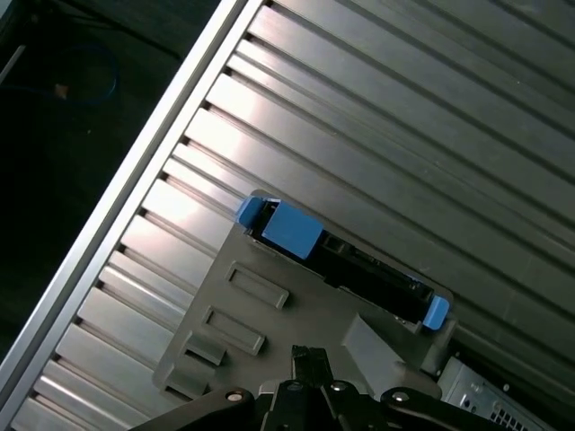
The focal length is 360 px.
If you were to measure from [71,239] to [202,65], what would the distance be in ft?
3.415

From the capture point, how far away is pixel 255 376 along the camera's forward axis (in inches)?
12.90

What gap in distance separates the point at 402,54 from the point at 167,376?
37.5 centimetres

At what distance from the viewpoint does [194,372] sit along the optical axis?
325 millimetres

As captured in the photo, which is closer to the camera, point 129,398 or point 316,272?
point 316,272

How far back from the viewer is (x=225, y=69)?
0.348 meters

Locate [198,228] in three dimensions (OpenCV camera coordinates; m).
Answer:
(-0.085, 0.008, 0.338)

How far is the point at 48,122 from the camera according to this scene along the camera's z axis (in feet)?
3.808

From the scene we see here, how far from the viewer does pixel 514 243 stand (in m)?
0.344

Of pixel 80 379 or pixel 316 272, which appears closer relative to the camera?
pixel 316 272

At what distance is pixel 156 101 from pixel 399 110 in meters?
1.035

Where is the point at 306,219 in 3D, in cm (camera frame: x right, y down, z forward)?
(1.0, 0.0, 18.2)

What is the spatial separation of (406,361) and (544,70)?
316mm

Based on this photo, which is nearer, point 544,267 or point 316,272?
point 316,272

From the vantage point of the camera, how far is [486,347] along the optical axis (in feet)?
1.112

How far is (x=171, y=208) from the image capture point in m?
0.338

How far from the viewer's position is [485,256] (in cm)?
34.2

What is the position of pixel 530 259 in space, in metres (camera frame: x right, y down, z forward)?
(0.237, 0.039, 0.343)

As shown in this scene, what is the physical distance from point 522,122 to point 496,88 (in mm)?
42

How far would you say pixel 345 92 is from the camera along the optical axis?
1.133 feet

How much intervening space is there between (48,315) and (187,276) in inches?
5.40
